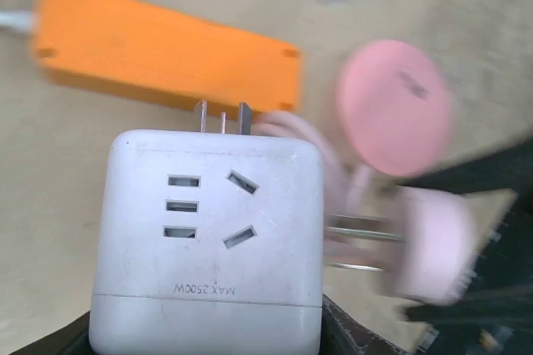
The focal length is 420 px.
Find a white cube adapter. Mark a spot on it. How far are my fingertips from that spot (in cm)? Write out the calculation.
Where the fingertips would meet: pixel (219, 296), depth: about 14.8 cm
White cube adapter: pixel (208, 284), depth: about 9.9 cm
Ahead = object depth - fingertip depth = 9.9 - 14.8 = -4.9 cm
Right of the fingertips: about 0.0 cm
Down from the fingertips: about -1.1 cm
Distance = sqrt(ahead^2 + right^2 + down^2) = sqrt((-4.9)^2 + 0.0^2 + (-1.1)^2) = 5.0 cm
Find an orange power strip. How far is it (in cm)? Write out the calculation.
Position in the image: (120, 47)
Opposite edges: (35, 27), (299, 81)
Size in pixels = sqrt((299 - 35)^2 + (81 - 27)^2) = 269 px
Real size: about 15.8 cm
Depth = focal length * real size / size in pixels = 420 * 15.8 / 269 = 24.7 cm
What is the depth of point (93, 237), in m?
0.260
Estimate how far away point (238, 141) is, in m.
0.107
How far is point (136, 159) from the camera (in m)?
0.104
